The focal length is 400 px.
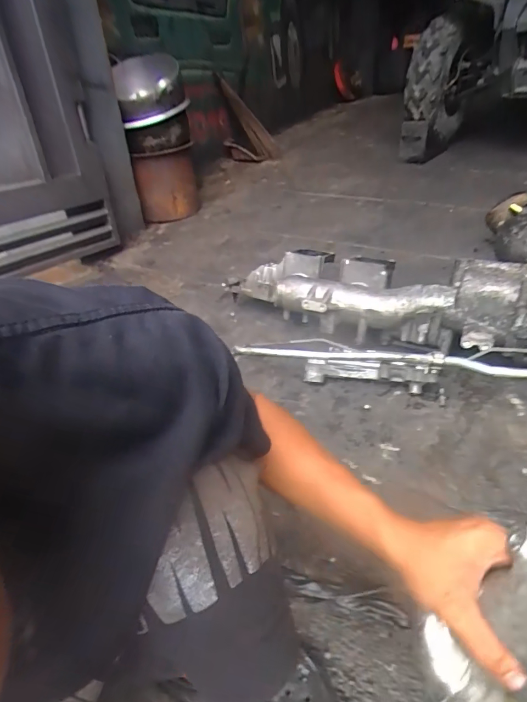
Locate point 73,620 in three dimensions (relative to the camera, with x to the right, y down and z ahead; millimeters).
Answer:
(-87, 124, 185)

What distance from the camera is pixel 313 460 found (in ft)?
1.257

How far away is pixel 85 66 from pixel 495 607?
174.2 cm

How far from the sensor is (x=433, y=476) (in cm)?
70.6

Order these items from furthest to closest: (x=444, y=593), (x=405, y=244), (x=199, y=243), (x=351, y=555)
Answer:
(x=199, y=243) > (x=405, y=244) > (x=351, y=555) > (x=444, y=593)

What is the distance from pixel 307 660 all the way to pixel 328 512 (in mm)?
254

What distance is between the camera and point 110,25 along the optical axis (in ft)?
5.167

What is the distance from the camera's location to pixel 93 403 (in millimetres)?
194

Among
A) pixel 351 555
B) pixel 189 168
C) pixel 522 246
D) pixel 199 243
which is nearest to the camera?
pixel 351 555

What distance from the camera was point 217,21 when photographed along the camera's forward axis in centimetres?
198.4

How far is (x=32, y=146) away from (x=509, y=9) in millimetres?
1639

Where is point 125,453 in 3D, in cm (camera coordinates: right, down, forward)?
(-6.8, 5.1, 19.8)

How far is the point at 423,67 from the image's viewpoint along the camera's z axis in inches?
68.66

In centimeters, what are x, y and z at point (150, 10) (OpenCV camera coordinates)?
(-48.4, -145.3, 171.7)

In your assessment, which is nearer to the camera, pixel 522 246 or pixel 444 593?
pixel 444 593

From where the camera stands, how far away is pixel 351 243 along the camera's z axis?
1412 mm

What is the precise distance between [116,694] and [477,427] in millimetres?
705

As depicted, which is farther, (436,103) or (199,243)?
(436,103)

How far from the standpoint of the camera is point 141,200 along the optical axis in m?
1.671

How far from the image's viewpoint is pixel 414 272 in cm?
119.2

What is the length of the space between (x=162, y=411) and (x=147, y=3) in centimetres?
217.3

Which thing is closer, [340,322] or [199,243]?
[340,322]

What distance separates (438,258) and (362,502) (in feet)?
3.512
